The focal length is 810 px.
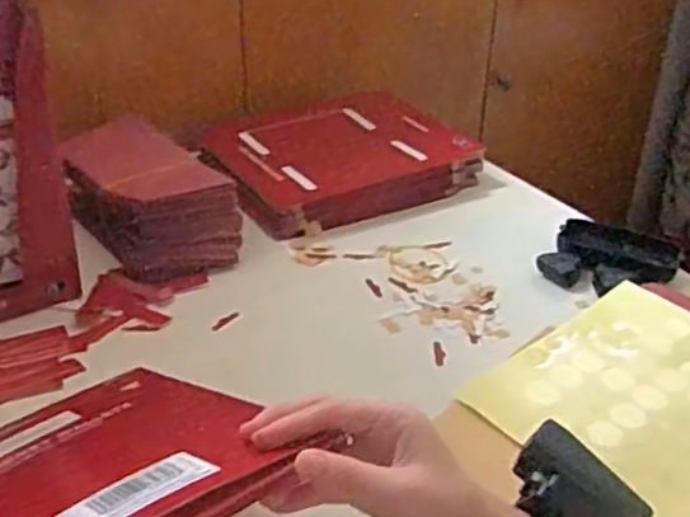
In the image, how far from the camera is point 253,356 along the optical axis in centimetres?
61.9

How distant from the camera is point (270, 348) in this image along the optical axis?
2.065 feet

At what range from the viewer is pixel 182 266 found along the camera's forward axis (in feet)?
2.29

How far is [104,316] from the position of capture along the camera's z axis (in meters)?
0.65

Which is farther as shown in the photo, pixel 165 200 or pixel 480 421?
pixel 165 200

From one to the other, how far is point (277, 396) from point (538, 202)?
1.336 feet

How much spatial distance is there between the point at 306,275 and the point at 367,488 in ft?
1.15

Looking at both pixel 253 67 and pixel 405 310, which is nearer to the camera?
pixel 405 310

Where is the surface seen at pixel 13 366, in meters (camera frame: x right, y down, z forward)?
(-0.240, 0.079, 0.593)

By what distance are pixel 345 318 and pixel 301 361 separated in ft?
0.22

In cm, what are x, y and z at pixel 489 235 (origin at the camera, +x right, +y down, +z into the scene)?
(14.3, -2.2, 79.0)

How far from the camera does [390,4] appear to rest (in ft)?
3.41

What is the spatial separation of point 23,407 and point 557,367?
385 millimetres

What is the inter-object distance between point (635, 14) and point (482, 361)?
1030 mm

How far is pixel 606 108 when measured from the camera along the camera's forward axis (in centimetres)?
153.2

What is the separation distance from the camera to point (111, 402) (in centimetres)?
52.4

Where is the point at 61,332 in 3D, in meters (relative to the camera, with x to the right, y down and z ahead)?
(-0.218, 0.057, 0.629)

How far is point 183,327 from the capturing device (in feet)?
2.12

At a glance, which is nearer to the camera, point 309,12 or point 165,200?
point 165,200

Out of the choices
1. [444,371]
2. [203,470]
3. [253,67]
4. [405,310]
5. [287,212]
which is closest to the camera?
[203,470]

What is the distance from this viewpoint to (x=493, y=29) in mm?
1159

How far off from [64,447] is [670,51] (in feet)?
4.34

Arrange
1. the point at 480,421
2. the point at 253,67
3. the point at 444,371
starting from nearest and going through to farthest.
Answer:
the point at 480,421
the point at 444,371
the point at 253,67
